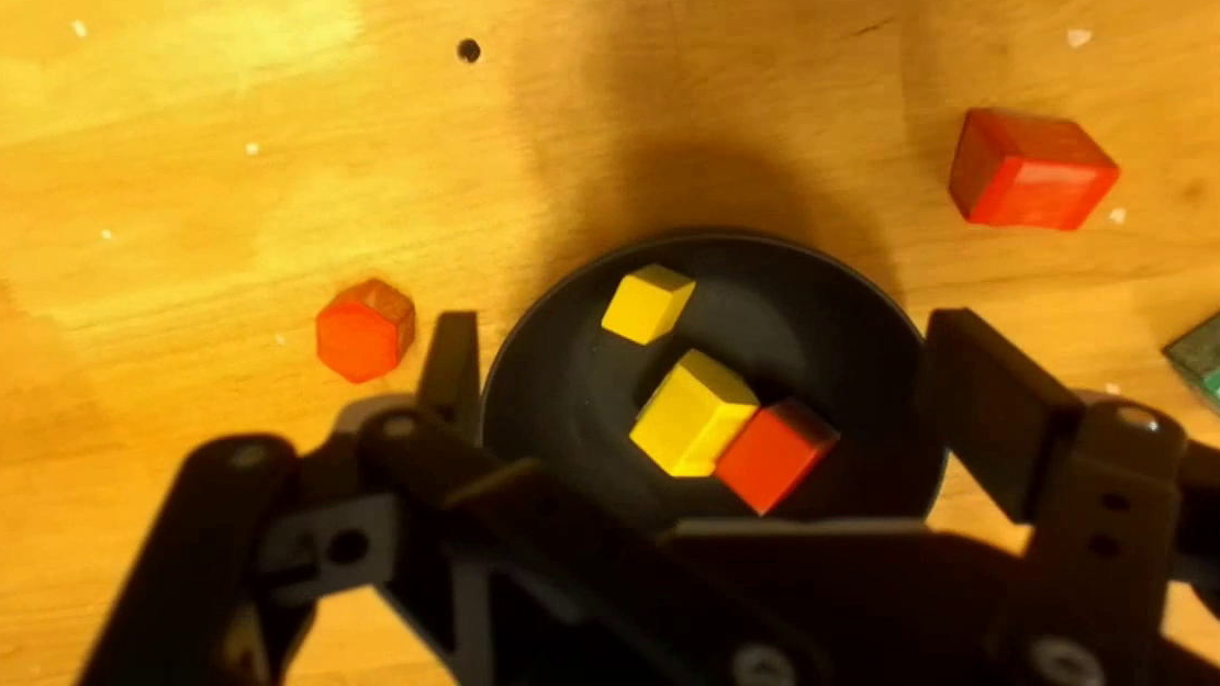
If a level laser beam moves downward across the image from its top, which of the small yellow block seen at (x=647, y=310) or the red block seen at (x=769, y=460) does it cross first?
=> the small yellow block
If you read the image row by row starting at the bottom edge, which of the small yellow block seen at (x=647, y=310) or the longer yellow block seen at (x=689, y=420) comes up first?
=> the longer yellow block
